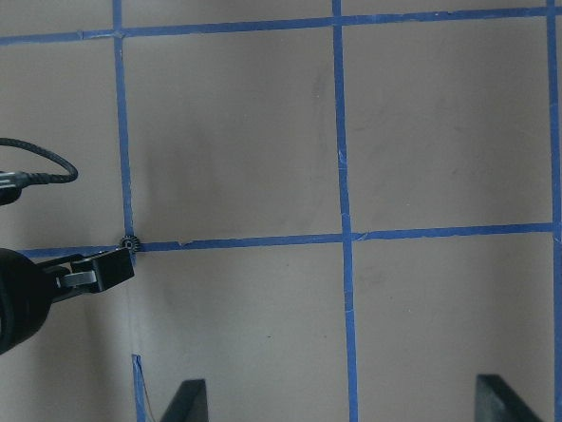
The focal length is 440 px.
From the fingertips, how far forward (along the gripper axis) is the blue tape at (x=138, y=371)? -> 33.5cm
With 70cm more along my pointing direction, would I still be short of the small black toothed bearing gear at (x=129, y=239)? True or false? -> false
The small black toothed bearing gear at (x=129, y=239): lateral and vertical shift needed to align the TCP? -> 21.1cm left, 0.7cm up
What's the sideways correction so the jaws line up with the blue tape at (x=138, y=371)? -> 20.7cm left
